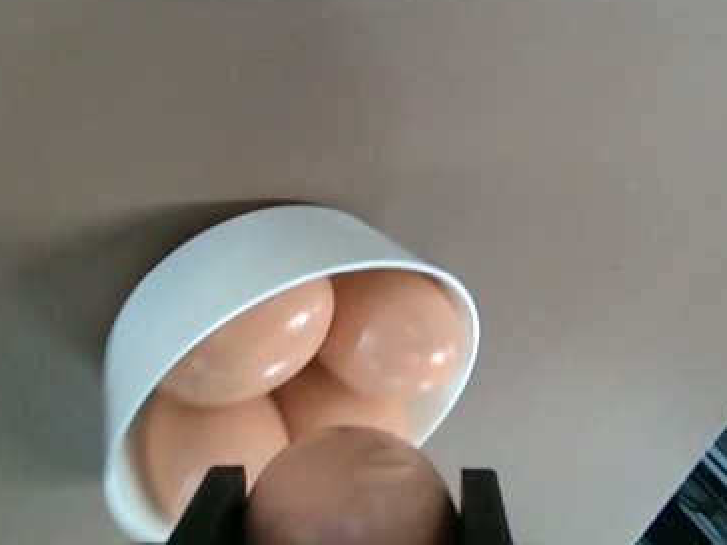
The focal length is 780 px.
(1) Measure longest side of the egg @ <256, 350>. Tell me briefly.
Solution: That's around 4.7 centimetres.
